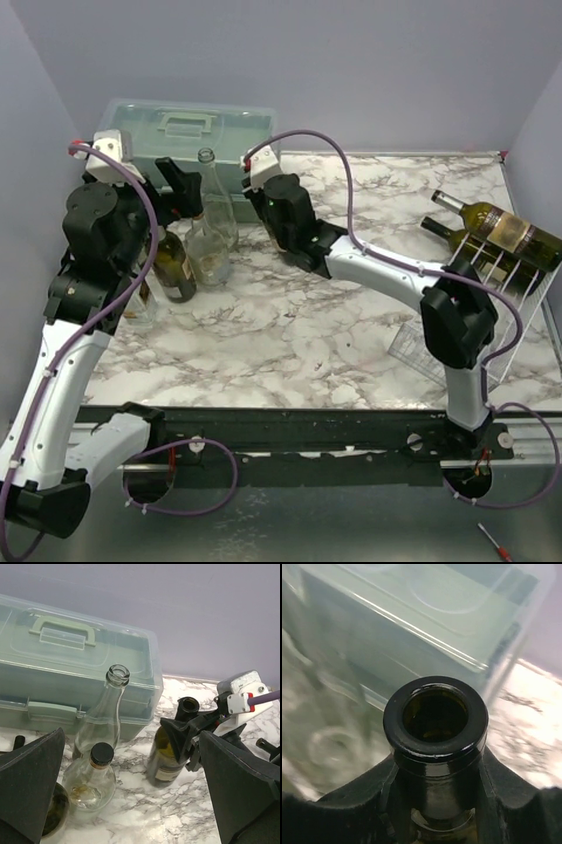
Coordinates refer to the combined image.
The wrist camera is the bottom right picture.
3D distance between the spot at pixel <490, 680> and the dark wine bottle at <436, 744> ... 14.0 centimeters
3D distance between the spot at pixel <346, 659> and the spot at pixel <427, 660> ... 9.5 centimeters
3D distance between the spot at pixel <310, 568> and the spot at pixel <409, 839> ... 21.2 centimeters
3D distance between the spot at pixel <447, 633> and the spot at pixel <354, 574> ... 8.8 centimeters
